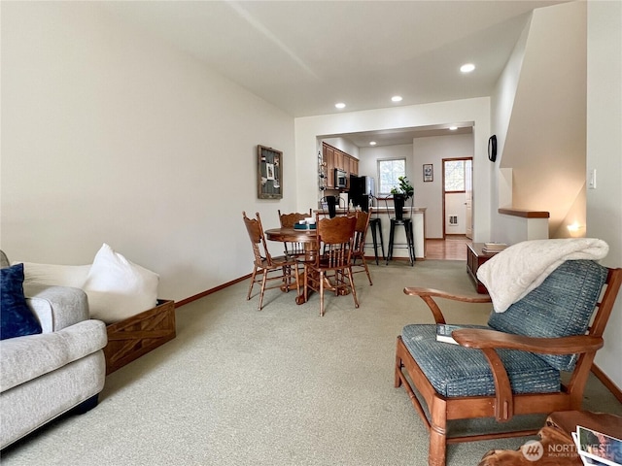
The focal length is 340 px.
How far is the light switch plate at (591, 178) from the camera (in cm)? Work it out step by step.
Edge pixels: (592, 169), (591, 189)
Physical size ~ 11.8 cm
Size in pixels = sqrt((592 - 591)**2 + (189 - 169)**2) = 20 px
Distance = focal length * physical size / size in pixels = 340 * 11.8 / 20 = 200.6 cm
